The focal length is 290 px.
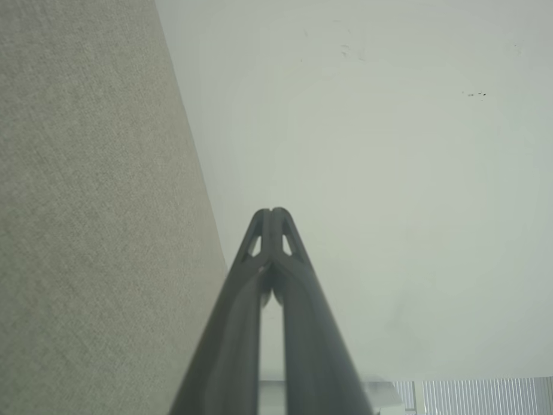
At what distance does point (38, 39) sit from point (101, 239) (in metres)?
0.101

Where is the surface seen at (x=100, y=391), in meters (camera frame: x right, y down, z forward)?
(-0.093, 0.097, 0.156)

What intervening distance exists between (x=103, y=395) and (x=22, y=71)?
0.164 meters

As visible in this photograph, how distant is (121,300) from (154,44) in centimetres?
19.4

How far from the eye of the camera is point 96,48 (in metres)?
0.165

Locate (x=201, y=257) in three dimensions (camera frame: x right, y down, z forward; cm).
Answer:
(-7.1, 4.8, 28.5)

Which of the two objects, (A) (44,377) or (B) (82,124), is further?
(B) (82,124)

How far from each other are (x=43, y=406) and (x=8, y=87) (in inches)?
5.36

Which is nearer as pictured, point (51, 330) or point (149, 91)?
point (51, 330)

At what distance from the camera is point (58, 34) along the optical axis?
0.140m

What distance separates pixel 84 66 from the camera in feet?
0.513

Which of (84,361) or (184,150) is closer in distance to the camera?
(84,361)

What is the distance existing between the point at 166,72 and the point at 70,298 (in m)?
0.192

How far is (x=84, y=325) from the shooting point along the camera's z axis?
5.87 inches

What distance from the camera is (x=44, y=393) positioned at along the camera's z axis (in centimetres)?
12.7

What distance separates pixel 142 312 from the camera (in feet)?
0.632

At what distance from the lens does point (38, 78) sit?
128 mm

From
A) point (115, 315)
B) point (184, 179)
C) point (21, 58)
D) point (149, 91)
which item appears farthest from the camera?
point (184, 179)

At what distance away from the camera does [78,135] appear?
0.493 feet

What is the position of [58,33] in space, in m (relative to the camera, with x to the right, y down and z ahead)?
(-0.109, -0.086, 0.140)

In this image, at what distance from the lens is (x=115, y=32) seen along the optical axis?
0.184 m

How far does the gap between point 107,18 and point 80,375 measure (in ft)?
0.670

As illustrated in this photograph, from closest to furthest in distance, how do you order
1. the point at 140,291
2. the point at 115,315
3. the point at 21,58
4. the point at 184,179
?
the point at 21,58 < the point at 115,315 < the point at 140,291 < the point at 184,179
